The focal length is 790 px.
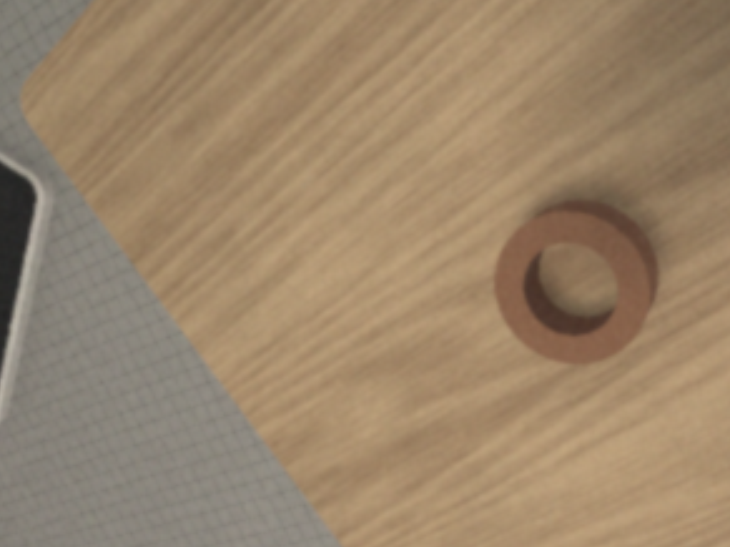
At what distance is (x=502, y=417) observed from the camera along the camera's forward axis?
299mm

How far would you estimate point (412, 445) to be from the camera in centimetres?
32.3

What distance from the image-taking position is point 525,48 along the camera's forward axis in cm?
25.6

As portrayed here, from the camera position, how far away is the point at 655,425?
270 mm

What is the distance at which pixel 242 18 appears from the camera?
0.995ft

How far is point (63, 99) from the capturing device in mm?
354
